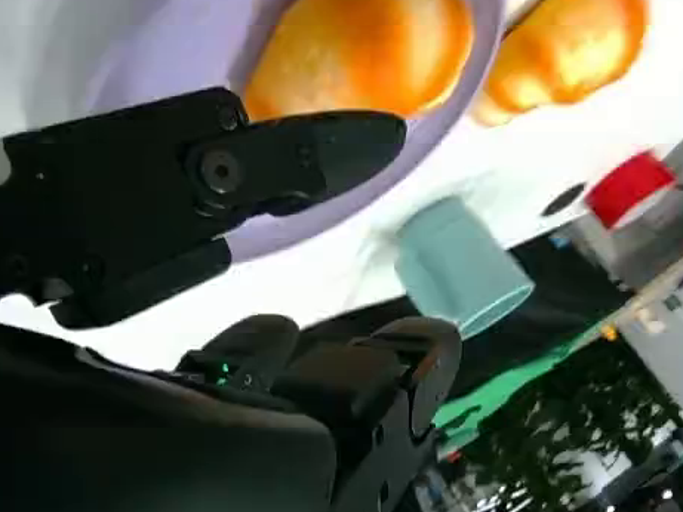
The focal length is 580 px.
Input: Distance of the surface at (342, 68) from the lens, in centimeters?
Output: 21.8 centimeters
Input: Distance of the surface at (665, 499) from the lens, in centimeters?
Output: 413.6 centimeters
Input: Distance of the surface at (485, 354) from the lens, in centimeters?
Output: 95.0 centimeters
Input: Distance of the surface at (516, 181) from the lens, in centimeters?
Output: 54.0 centimeters
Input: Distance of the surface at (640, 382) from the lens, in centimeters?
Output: 353.5 centimeters
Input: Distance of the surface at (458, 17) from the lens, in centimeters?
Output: 23.3 centimeters
